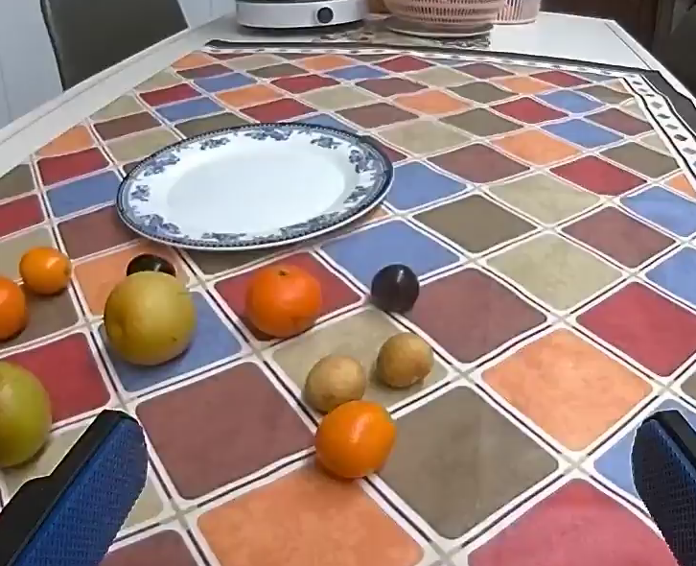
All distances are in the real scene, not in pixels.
How far are pixel (591, 454) and pixel (15, 300) from each other? Reply in plain English.
About 321 mm, straight-line.
Figure out whether pixel (343, 43) or pixel (15, 300) is nearer the camera. Reply in plain English.
Pixel (15, 300) is the nearer one.
Please determine whether pixel (331, 463) is closer to the camera than pixel (256, 107).
yes
What is the depth value of pixel (662, 338)? Reply in plain English.
That's 305 mm.
